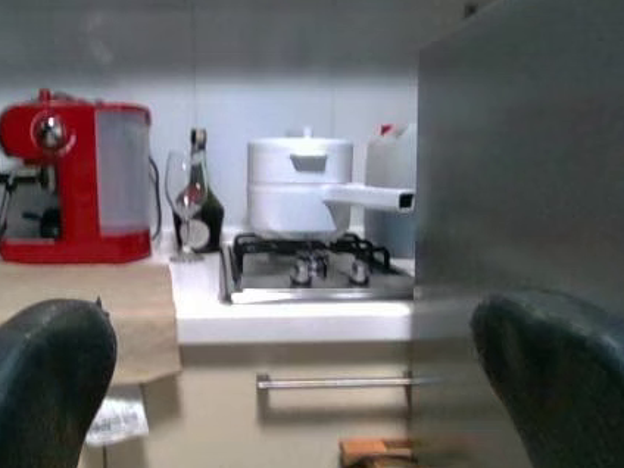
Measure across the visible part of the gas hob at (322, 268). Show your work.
Actual span ≈ 25.0 cm
Endpoints: (222, 268), (393, 268)
Span in the image = 393 - 222 = 171 px
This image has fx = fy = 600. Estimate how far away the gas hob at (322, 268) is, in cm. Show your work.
Distance from the camera = focal length × actual span / span in the image = 600 × 25.0 / 171 = 87.7 cm
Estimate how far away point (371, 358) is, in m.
0.683
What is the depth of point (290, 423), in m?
0.692
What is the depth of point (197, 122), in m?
1.130
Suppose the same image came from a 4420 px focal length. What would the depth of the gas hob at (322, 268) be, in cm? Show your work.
Distance from the camera = focal length × actual span / span in the image = 4420 × 25.0 / 171 = 646.2 cm
